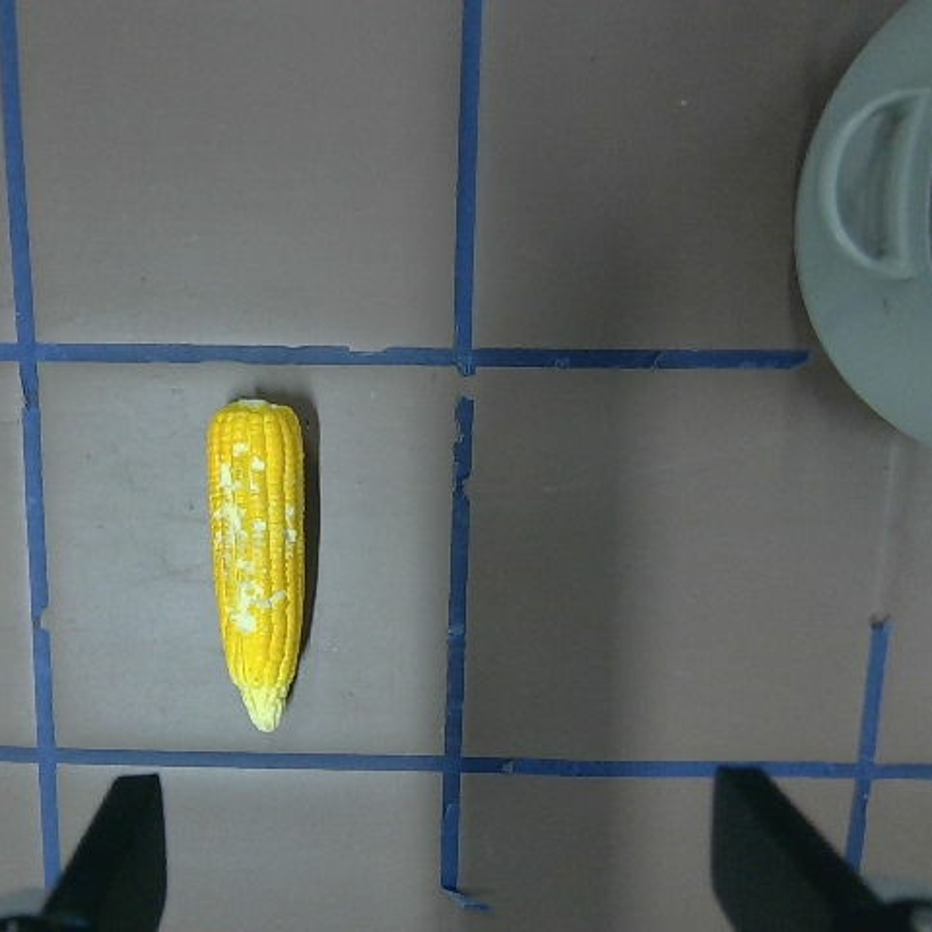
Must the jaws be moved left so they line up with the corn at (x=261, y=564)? yes
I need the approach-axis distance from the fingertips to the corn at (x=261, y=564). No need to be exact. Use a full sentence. Along where the gripper points, the separation between its tips and the corn at (x=261, y=564) is 31cm.
